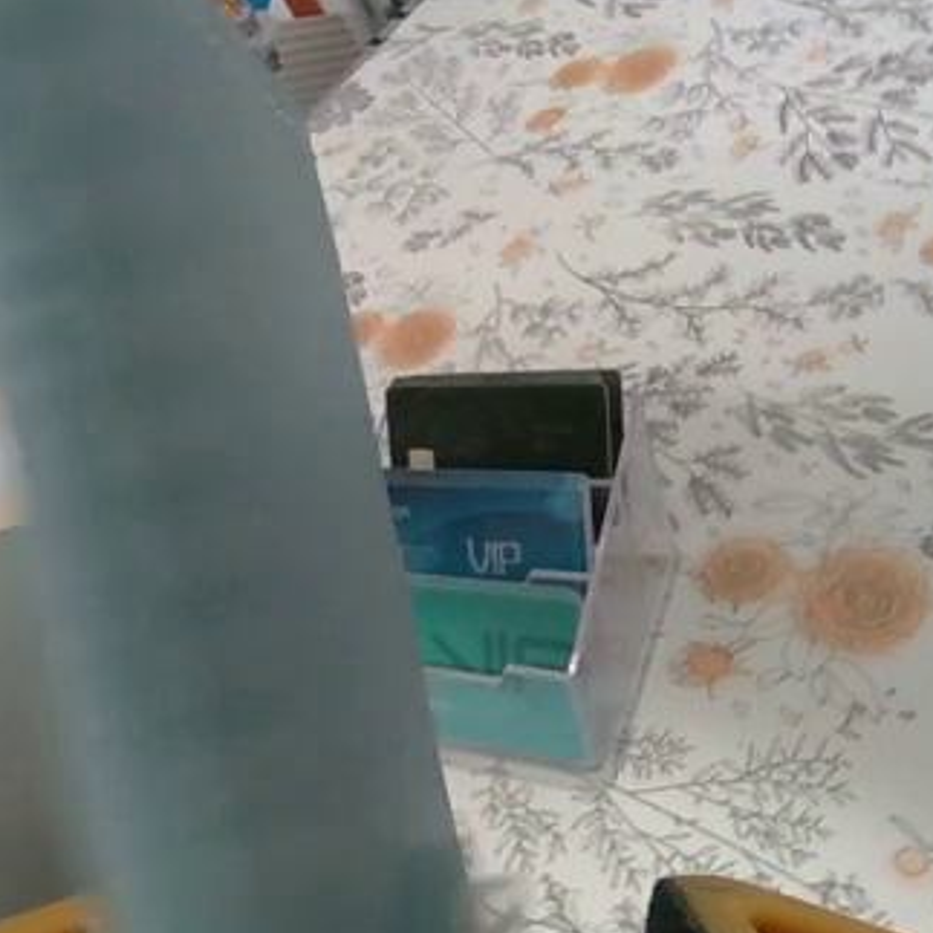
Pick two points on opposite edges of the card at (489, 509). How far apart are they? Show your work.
Physical span ≈ 3.7 cm
Edge pixels: (487, 578), (491, 471)
Span in pixels = sqrt((491 - 487)^2 + (578 - 471)^2) = 107 px
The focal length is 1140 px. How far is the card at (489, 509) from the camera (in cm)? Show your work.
Distance = focal length * physical span / span in pixels = 1140 * 3.7 / 107 = 39.4 cm
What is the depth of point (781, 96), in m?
0.545
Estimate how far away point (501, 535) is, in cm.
38.9
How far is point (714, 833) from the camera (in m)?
0.346
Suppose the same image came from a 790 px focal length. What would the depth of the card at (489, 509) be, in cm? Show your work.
Distance = focal length * physical span / span in pixels = 790 * 3.7 / 107 = 27.3 cm
